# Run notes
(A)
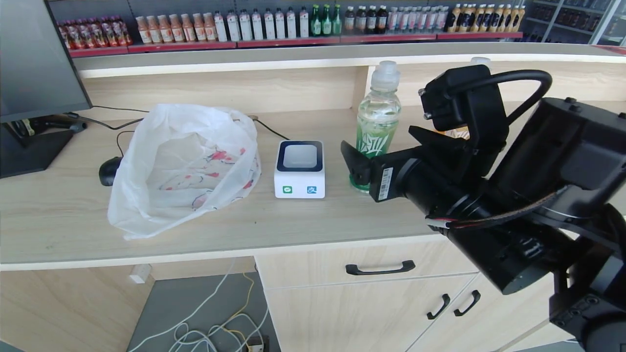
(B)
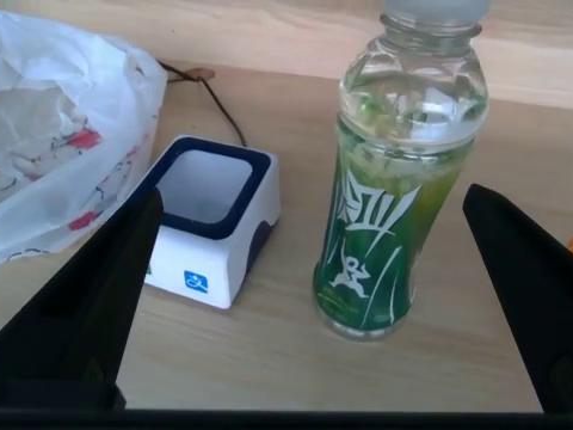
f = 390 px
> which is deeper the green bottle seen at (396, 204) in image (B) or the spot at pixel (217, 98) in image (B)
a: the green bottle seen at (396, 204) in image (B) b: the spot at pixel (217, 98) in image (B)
b
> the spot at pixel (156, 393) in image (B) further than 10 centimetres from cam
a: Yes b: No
a
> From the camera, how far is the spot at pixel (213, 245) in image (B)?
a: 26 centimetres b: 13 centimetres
a
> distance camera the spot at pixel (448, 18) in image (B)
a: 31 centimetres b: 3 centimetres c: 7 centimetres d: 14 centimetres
d
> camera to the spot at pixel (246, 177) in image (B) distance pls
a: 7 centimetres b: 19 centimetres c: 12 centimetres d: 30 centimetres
d
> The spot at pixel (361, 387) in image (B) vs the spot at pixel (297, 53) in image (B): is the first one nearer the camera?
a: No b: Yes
b
